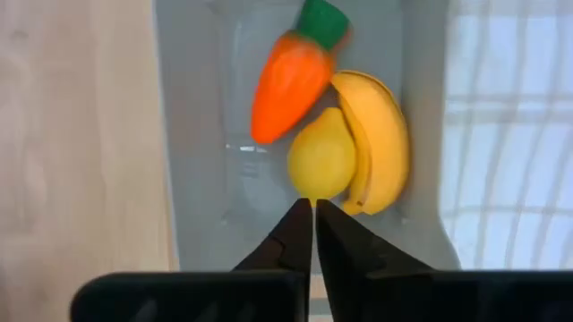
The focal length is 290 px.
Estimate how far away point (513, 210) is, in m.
0.190
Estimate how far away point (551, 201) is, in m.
0.187
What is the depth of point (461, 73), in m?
0.165
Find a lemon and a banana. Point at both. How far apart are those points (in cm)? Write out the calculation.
Lemon: pixel (323, 150), depth ≈ 16.2 cm
Banana: pixel (374, 117), depth ≈ 16.5 cm
Offset across the image ≈ 3.5 cm
Depth offset = 16.5 − 16.2 = 0.3 cm
Straight-line distance = √(offset across the image² + depth offset²) = √(3.5² + 0.3²) = 3.5 cm
